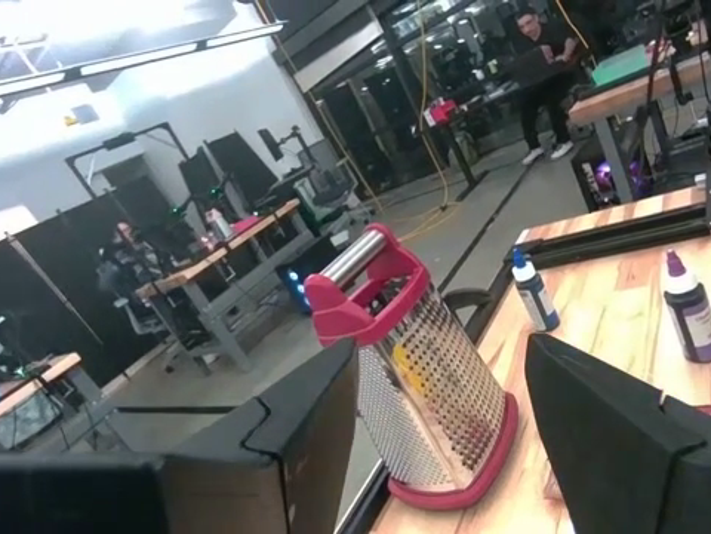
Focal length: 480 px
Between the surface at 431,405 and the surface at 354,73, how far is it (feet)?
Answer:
17.3 feet
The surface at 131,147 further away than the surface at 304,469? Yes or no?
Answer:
yes
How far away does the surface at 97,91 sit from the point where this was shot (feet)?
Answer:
15.8 feet
